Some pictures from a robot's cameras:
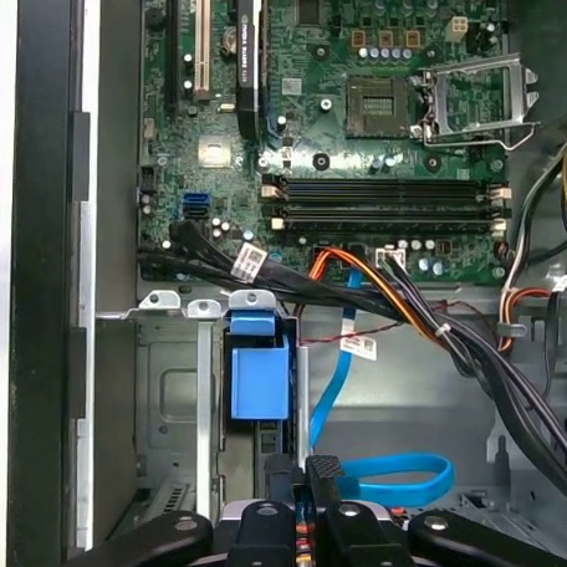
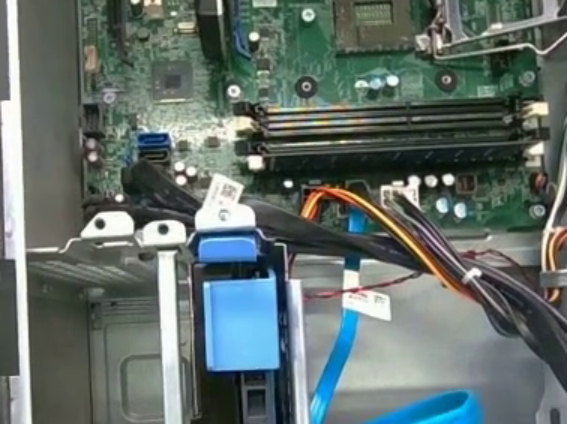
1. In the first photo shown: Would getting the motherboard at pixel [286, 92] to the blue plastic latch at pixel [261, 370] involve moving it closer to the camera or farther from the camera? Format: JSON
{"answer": "closer"}
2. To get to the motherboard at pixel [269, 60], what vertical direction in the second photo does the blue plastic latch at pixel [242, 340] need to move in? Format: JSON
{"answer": "up"}
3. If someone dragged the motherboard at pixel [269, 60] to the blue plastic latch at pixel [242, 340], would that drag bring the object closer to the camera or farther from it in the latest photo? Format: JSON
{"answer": "closer"}
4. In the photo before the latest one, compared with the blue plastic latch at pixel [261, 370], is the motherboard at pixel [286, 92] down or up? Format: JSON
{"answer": "up"}
